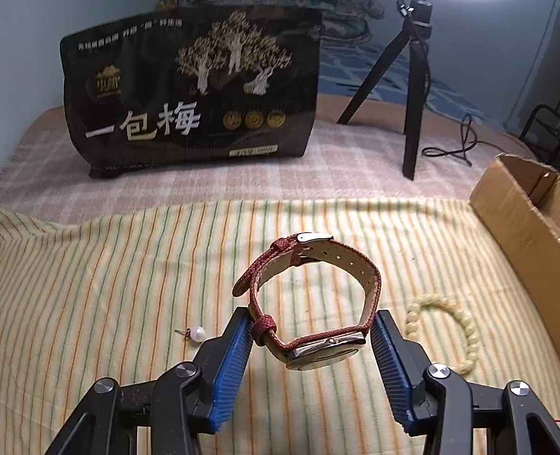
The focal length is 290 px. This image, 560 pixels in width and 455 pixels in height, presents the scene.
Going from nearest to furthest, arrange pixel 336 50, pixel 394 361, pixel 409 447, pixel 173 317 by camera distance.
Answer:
1. pixel 394 361
2. pixel 409 447
3. pixel 173 317
4. pixel 336 50

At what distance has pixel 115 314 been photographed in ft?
0.50

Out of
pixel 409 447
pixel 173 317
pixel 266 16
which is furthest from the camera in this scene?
pixel 266 16

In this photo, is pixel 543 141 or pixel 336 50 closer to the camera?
pixel 336 50

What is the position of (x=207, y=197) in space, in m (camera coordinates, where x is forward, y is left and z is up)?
(0.231, 0.060, 0.025)

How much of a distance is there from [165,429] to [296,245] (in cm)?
9.1

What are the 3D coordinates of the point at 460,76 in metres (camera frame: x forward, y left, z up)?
(1.370, -1.106, 0.986)

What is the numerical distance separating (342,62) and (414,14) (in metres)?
0.57

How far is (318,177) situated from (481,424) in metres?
0.24

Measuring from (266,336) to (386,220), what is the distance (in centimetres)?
16.1

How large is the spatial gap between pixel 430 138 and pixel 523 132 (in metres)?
1.82

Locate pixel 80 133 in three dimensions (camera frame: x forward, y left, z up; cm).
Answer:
(20.8, 18.6, 8.8)

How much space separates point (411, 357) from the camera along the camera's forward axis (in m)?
0.08

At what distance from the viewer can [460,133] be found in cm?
40.9

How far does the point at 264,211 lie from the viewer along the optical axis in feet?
0.72

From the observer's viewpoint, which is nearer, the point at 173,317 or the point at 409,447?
the point at 409,447

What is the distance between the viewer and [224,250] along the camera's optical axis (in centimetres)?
19.2

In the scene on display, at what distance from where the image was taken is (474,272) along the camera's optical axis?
0.19 m

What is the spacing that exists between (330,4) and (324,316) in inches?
39.35

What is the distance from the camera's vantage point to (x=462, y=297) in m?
0.18

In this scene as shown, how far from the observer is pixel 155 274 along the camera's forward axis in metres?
0.17

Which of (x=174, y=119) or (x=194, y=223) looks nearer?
(x=194, y=223)

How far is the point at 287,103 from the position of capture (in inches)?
9.61
